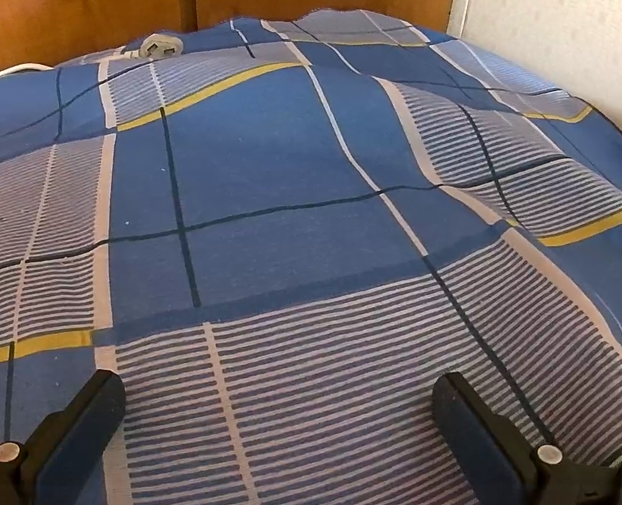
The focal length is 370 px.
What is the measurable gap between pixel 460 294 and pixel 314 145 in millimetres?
112

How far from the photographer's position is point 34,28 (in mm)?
274

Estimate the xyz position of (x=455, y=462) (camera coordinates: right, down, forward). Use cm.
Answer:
(4.5, 6.3, 9.4)

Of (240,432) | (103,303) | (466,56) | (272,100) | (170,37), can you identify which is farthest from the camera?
(466,56)

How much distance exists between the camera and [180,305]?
0.125 meters

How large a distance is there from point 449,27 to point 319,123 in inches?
17.70

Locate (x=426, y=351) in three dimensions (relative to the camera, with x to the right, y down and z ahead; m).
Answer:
(0.040, 0.034, 0.122)

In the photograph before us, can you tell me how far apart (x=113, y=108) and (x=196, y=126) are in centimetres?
6.8

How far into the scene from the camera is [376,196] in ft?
0.578

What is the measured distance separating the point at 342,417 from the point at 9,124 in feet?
1.011

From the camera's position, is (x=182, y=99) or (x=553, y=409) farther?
(x=182, y=99)

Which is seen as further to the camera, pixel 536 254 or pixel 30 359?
pixel 536 254

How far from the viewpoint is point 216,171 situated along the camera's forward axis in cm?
18.0

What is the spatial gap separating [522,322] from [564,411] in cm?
3.9

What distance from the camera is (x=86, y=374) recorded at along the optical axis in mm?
101

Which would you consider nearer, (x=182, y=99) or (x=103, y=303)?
(x=103, y=303)

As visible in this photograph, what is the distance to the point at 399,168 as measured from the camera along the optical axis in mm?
195

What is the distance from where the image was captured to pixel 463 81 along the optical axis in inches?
12.17

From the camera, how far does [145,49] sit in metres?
0.260

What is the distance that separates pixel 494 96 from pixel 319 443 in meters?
0.335

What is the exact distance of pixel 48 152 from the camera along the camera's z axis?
18.7 centimetres

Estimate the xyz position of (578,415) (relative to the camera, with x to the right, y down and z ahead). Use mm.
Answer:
(90, 52, 90)

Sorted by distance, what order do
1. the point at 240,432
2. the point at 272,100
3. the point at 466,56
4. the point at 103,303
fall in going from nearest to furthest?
the point at 240,432 < the point at 103,303 < the point at 272,100 < the point at 466,56
